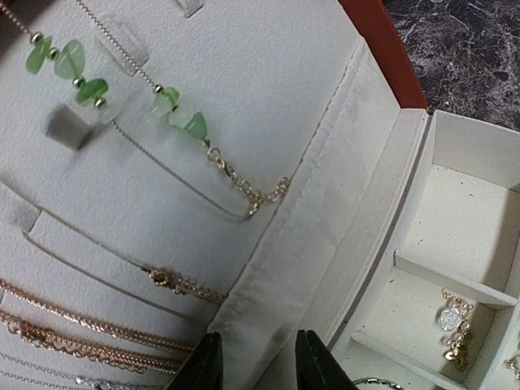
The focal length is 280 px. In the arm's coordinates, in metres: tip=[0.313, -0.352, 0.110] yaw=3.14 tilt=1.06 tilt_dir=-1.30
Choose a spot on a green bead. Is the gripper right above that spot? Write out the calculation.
Green bead: at (69, 65)
Going straight down, the gripper lands at: (286, 345)
Gap right in the picture ≈ -0.009 m
Gap up in the picture ≈ 0.054 m
Picture right, in the arm's axes = (cos(yaw), sin(yaw)) = (cos(3.14), sin(3.14)) = (-1.000, 0.002)
Picture up, in the arm's axes = (-sin(yaw), cos(yaw)) = (-0.002, -1.000)
Move = gap right × picture right + gap up × picture up = -0.009 × (-1.000, 0.002) + 0.054 × (-0.002, -1.000) = (0.009, -0.054) m
Target = tip + move = (0.313, -0.352) + (0.009, -0.054) = (0.322, -0.406) m
Distance to move = √(0.009² + (-0.054)²) = 0.055 m
Lined up (within 0.02 m)? 0.055 ≥ 0.02, so no
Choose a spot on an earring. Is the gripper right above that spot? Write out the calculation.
Earring: at (453, 316)
Going straight down, the gripper lands at: (286, 345)
Gap right in the picture ≈ 0.088 m
Gap up in the picture ≈ 0.002 m
Picture right, in the arm's axes = (cos(yaw), sin(yaw)) = (cos(3.14), sin(3.14)) = (-1.000, 0.002)
Picture up, in the arm's axes = (-sin(yaw), cos(yaw)) = (-0.002, -1.000)
Move = gap right × picture right + gap up × picture up = 0.088 × (-1.000, 0.002) + 0.002 × (-0.002, -1.000) = (-0.088, -0.002) m
Target = tip + move = (0.313, -0.352) + (-0.088, -0.002) = (0.225, -0.354) m
Distance to move = √((-0.088)² + (-0.002)²) = 0.088 m
Lined up (within 0.02 m)? 0.088 ≥ 0.02, so no
